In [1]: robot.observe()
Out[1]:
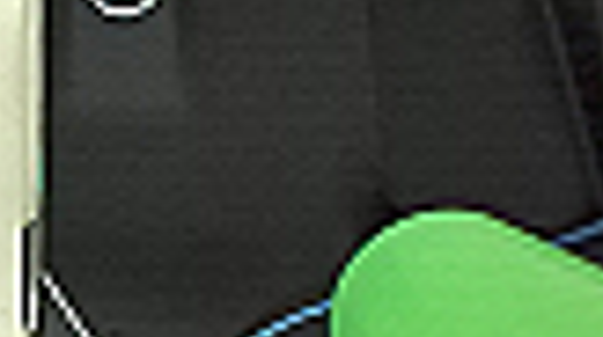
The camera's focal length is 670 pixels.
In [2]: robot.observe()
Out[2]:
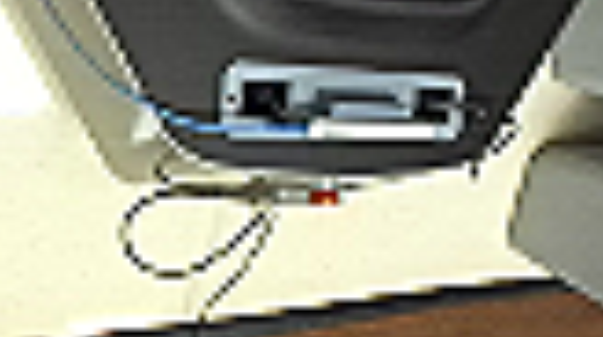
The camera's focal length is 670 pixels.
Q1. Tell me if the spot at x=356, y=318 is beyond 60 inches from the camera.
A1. no

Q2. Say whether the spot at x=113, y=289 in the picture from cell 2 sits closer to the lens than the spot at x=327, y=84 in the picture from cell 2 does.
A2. no

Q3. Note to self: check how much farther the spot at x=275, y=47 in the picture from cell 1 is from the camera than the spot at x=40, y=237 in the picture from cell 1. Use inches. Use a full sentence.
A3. The spot at x=275, y=47 in the picture from cell 1 is more remote from the camera than the spot at x=40, y=237 in the picture from cell 1 by 2.6 inches.

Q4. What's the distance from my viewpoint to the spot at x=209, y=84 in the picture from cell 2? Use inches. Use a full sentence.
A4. The spot at x=209, y=84 in the picture from cell 2 lies at roughly 18.0 inches from the camera.

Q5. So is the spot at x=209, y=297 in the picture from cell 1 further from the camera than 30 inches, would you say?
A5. no

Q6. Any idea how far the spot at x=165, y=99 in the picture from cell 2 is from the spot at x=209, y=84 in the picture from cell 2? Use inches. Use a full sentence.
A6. Going straight from the spot at x=165, y=99 in the picture from cell 2 to the spot at x=209, y=84 in the picture from cell 2 covers 1.3 inches.

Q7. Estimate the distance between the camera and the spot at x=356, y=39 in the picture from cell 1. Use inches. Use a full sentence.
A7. The photo places the spot at x=356, y=39 in the picture from cell 1 at a depth of 18.8 inches.

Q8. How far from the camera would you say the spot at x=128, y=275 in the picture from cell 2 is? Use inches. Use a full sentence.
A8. The depth at the spot at x=128, y=275 in the picture from cell 2 is 34.5 inches.

